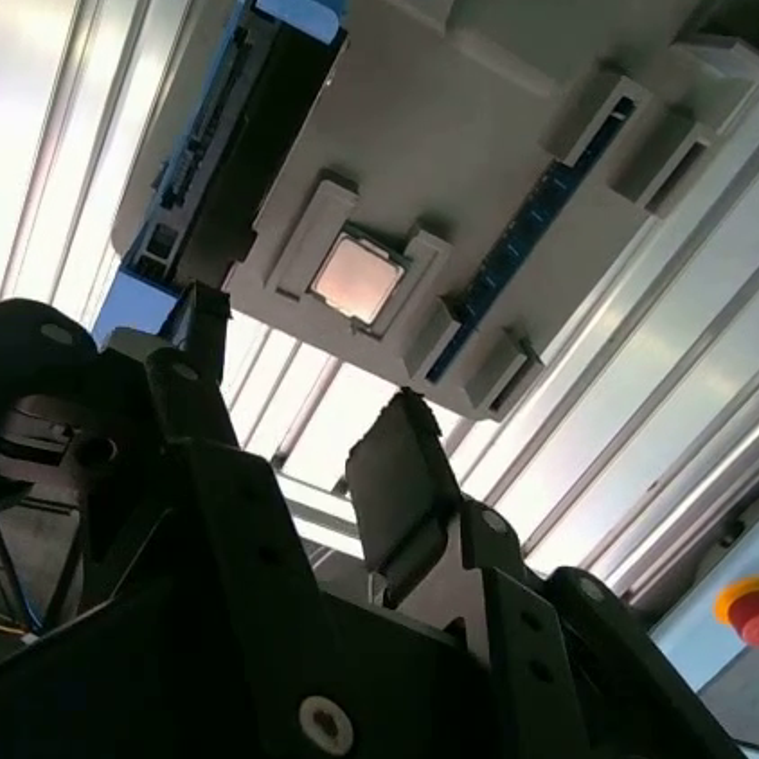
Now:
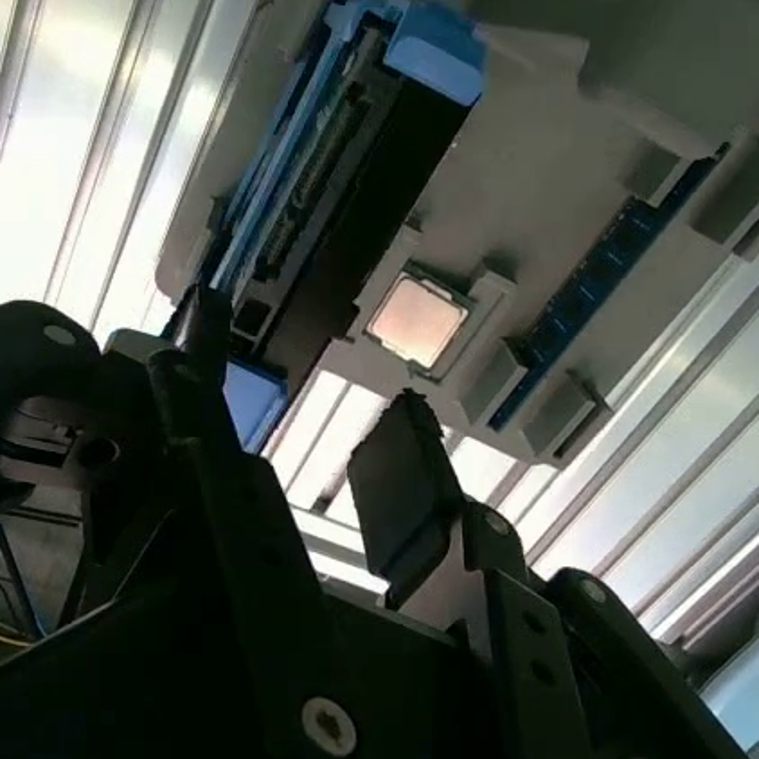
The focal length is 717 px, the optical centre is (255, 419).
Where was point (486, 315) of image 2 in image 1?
[422, 273]
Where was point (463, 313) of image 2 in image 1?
[399, 271]
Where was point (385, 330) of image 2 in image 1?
[328, 288]
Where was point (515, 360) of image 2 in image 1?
[450, 316]
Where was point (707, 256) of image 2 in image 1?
[629, 216]
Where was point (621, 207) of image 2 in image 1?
[544, 170]
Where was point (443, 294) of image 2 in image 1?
[380, 253]
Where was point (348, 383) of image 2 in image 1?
[298, 342]
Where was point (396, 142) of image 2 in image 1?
[274, 80]
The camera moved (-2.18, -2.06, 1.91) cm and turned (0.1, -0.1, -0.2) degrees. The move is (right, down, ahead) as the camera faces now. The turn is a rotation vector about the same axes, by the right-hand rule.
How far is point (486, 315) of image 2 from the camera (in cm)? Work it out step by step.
Same point in image 1: (422, 273)
Lens distortion: small
Corrected for the turn = (422, 273) rotated by (-0.1, 0.1, 0.2) degrees = (424, 275)
Shift in x = 424 − 486 = -62 px
Pixels from centre = 424 − 255 = 169 px
Depth = (focal length × move right − pixels from centre × move ahead) / shift = (717 × (-2.18) − 169 × 1.91) / (-62) = (-1563.06 − 322.79) / (-62) = -1885.85 / (-62) = 30.4 cm
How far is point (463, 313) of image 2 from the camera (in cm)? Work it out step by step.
Same point in image 1: (399, 271)
Lens distortion: small
Corrected for the turn = (399, 271) rotated by (-0.1, 0.1, 0.2) degrees = (401, 273)
Shift in x = 401 − 463 = -62 px
Pixels from centre = 401 − 255 = 146 px
Depth = (focal length × move right − pixels from centre × move ahead) / shift = (717 × (-2.18) − 146 × 1.91) / (-62) = (-1563.06 − 278.86) / (-62) = -1841.92 / (-62) = 29.7 cm
